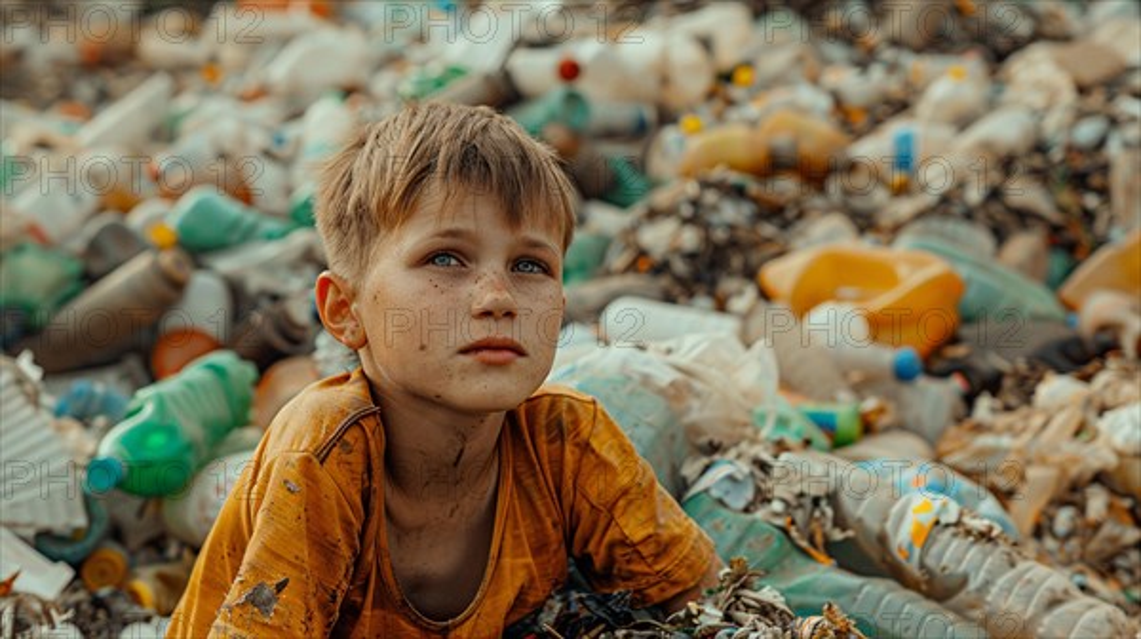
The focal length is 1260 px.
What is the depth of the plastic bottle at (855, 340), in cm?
327.7
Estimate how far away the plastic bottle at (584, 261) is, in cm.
397.1
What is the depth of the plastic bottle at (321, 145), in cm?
463.7
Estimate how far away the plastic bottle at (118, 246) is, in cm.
371.7
